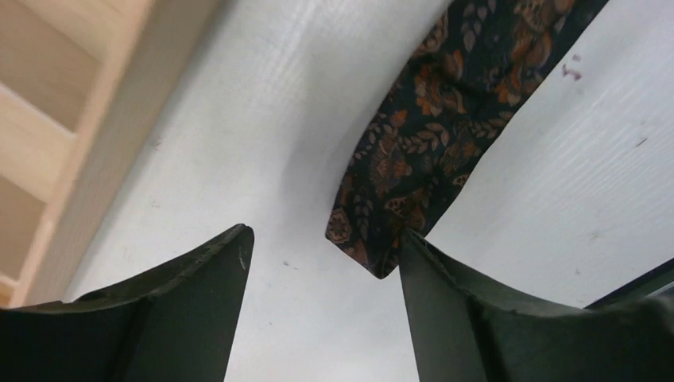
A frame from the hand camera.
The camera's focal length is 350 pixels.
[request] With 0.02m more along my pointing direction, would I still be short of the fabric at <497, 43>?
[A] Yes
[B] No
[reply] A
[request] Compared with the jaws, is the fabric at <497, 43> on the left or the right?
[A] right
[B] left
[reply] A
